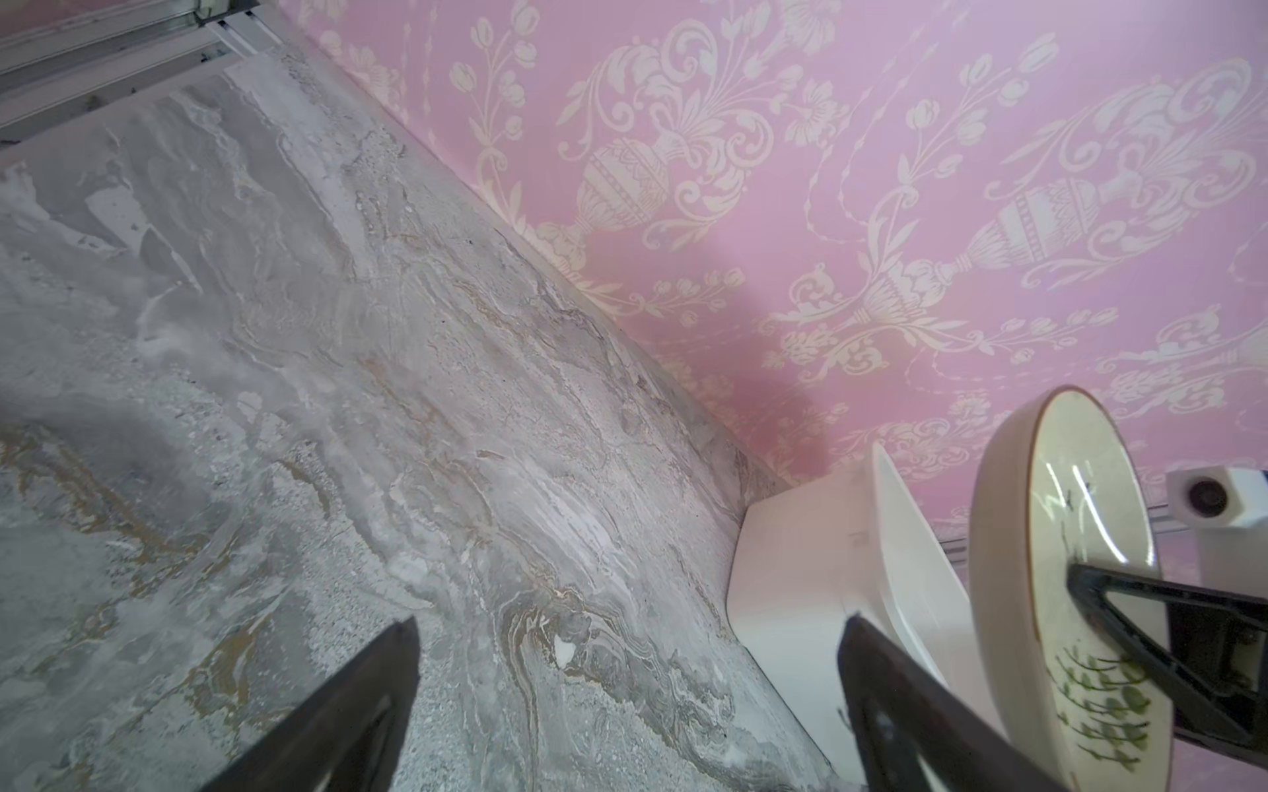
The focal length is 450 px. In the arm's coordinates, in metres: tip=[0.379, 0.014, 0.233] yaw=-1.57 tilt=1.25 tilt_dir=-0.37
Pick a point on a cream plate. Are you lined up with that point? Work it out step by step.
Cream plate: pixel (1058, 504)
Spot straight below the gripper: (303, 689)
Error right in the picture ≈ 0.245 m
Error up in the picture ≈ 0.075 m
Picture right, in the arm's axes = (cos(yaw), sin(yaw)) = (cos(-1.57), sin(-1.57)) = (0.001, -1.000)
Picture up, in the arm's axes = (-sin(yaw), cos(yaw)) = (1.000, 0.001)
Move = error right * picture right + error up * picture up = 0.245 * (0.001, -1.000) + 0.075 * (1.000, 0.001) = (0.075, -0.245) m
Target = tip + move = (0.379, 0.014) + (0.075, -0.245) = (0.454, -0.231) m
Length of the move = sqrt(0.075^2 + (-0.245)^2) = 0.256 m
Lined up (within 0.02 m)? 0.256 >= 0.02, so no
